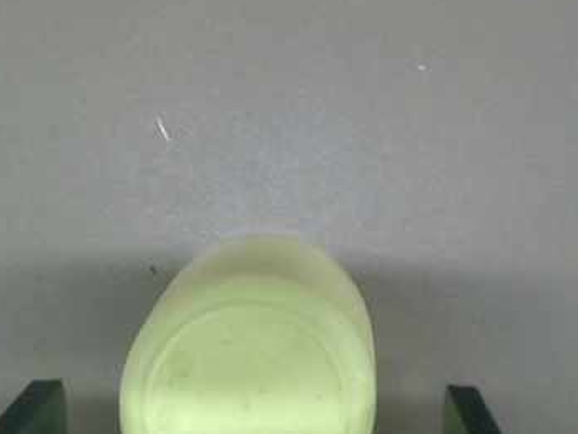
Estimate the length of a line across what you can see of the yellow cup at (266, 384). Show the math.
Physical size ≈ 5.4 cm
Edges: (122, 384), (374, 384)
Size in pixels = 374 - 122 = 252 px
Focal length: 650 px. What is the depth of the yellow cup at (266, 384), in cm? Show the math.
Depth = focal length * physical size / size in pixels = 650 * 5.4 / 252 = 13.9 cm
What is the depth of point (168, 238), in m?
0.222
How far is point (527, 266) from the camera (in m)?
0.225
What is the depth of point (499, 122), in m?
0.231
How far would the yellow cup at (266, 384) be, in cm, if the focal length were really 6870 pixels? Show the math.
Depth = focal length * physical size / size in pixels = 6870 * 5.4 / 252 = 147.2 cm
